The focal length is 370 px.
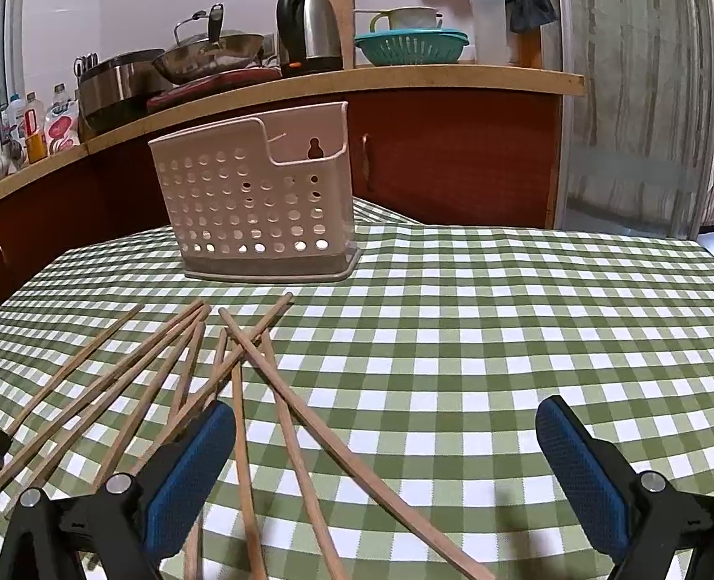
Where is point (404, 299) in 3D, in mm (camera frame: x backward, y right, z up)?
(-287, 37, -8)

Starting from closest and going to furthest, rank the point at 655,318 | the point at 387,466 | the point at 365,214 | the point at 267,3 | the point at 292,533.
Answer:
the point at 292,533, the point at 387,466, the point at 655,318, the point at 365,214, the point at 267,3

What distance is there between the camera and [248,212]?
0.30 metres

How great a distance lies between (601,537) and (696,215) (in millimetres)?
1697

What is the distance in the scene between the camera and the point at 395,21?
2.584 feet

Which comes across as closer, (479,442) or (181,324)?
(479,442)

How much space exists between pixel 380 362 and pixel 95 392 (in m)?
0.21

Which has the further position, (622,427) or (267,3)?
(267,3)

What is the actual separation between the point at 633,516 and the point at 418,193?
65.1 cm

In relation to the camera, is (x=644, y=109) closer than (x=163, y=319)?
No

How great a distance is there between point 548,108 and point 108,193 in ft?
3.42

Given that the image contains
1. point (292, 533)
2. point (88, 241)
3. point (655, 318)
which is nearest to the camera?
point (292, 533)

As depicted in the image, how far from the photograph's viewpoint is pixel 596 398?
0.17 meters

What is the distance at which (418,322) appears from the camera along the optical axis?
26.1 centimetres

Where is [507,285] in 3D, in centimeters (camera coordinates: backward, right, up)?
(-28.7, 12.3, 0.4)

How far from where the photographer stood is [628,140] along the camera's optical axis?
3.623ft

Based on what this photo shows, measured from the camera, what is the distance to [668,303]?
0.24 m

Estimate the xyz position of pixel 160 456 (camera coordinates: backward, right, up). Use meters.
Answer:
(-0.078, -0.051, -0.042)

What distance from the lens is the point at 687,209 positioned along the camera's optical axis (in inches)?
41.61

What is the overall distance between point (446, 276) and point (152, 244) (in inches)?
15.86

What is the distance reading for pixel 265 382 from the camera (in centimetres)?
22.4

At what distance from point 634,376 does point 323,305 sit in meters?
0.23

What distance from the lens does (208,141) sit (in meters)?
0.27
